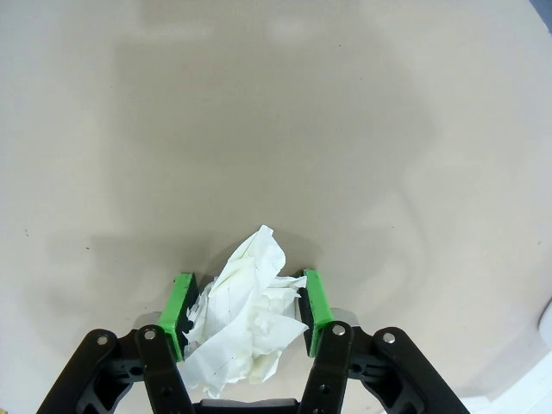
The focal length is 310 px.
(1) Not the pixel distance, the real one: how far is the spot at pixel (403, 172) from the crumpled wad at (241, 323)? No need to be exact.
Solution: 4 in
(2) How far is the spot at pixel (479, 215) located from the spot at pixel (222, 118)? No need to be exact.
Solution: 5 in
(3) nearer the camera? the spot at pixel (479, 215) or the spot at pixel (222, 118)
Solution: the spot at pixel (222, 118)
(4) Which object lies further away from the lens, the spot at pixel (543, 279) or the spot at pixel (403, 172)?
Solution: the spot at pixel (543, 279)
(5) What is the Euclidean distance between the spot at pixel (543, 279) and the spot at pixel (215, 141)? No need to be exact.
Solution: 11 in
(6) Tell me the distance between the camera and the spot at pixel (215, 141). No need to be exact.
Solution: 4 in
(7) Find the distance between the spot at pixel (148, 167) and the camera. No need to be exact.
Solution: 4 in
